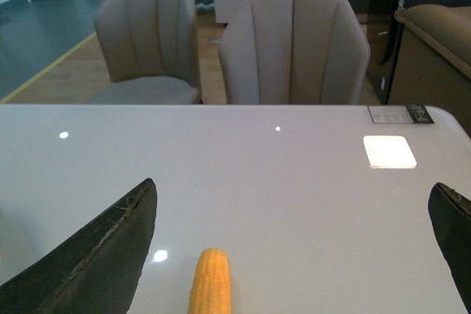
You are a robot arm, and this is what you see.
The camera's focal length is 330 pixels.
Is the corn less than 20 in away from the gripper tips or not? Yep
